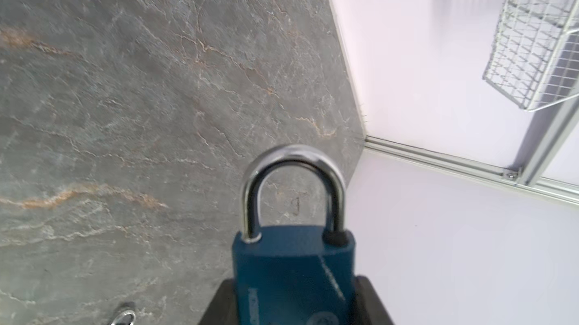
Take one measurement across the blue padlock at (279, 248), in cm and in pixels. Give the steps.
Actual span ≈ 3.6 cm
Edges: (232, 248), (354, 248)
Span in pixels = 354 - 232 = 122 px
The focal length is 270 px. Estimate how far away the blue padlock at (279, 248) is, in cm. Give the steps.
Depth = focal length · actual span / span in pixels = 270 · 3.6 / 122 = 8.0 cm
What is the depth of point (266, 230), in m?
0.09
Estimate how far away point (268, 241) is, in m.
0.09
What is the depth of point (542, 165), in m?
0.57
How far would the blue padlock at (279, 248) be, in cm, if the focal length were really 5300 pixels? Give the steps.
Depth = focal length · actual span / span in pixels = 5300 · 3.6 / 122 = 156.4 cm
